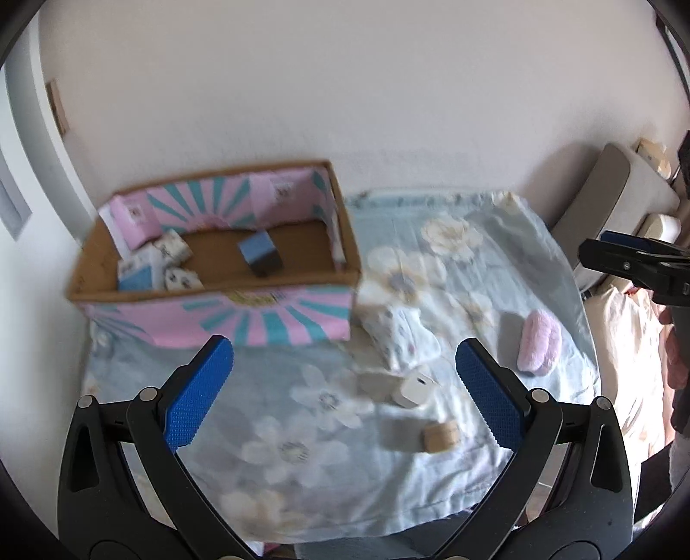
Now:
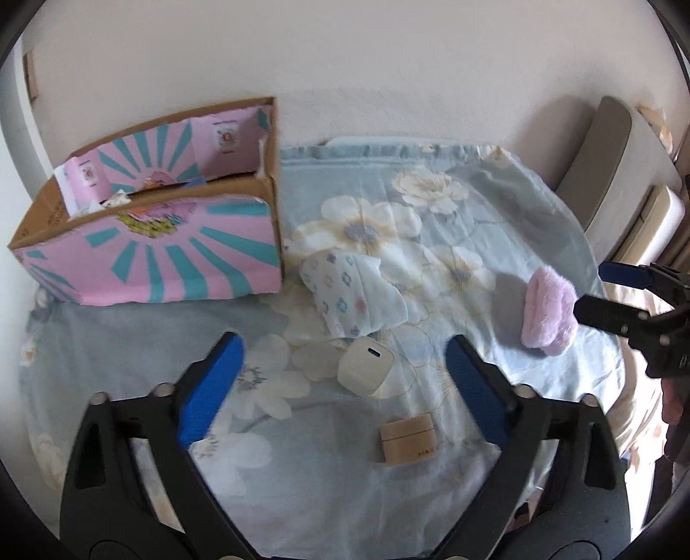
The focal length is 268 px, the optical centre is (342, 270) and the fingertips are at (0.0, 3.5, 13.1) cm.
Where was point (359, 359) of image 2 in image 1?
[411, 386]
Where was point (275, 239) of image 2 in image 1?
[352, 305]
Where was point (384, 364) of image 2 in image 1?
[428, 388]
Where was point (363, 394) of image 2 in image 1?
[410, 407]
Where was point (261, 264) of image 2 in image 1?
[334, 318]
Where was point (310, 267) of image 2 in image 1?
[373, 320]
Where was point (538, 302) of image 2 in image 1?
[531, 337]
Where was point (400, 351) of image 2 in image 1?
[433, 376]
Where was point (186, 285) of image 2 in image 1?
[269, 334]
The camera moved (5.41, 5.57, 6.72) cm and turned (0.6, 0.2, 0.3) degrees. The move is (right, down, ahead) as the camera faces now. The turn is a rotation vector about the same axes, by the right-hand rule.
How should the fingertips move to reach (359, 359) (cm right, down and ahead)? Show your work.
Match in image 1: (411, 386)
Lens distortion: too large to triangulate
Depth by eye ≈ 15.7 cm
Right of the camera ≈ 1.0 cm
Down from the camera ≈ 5.5 cm
Offset = (right, down, depth) − fingertips = (1.0, 5.5, 15.7) − (0.0, 3.5, 13.1) = (1.0, 2.0, 2.6) cm
Between the fingers? no
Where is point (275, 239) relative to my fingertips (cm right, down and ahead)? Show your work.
Match in image 1: (352, 305)
Lens distortion: small
Without the rotation = (352, 305) rotated by (-0.6, -0.2, -0.3) degrees = (351, 308)
Parallax in x = 351 − 275 = 76 px
Pixels from centre = 351 − 342 = 9 px
Depth = (focal length × move right − pixels from centre × move ahead) / parallax = (268 × 5.41 − 9 × 6.72) / 76 = (1449.88 − 60.48) / 76 = 1389.4 / 76 = 18.3 cm
Right of the camera ≈ -4.7 cm
Down from the camera ≈ -2.2 cm
Offset = (right, down, depth) − fingertips = (-4.7, -2.2, 18.3) − (0.0, 3.5, 13.1) = (-4.7, -5.7, 5.2) cm
Between the fingers? no
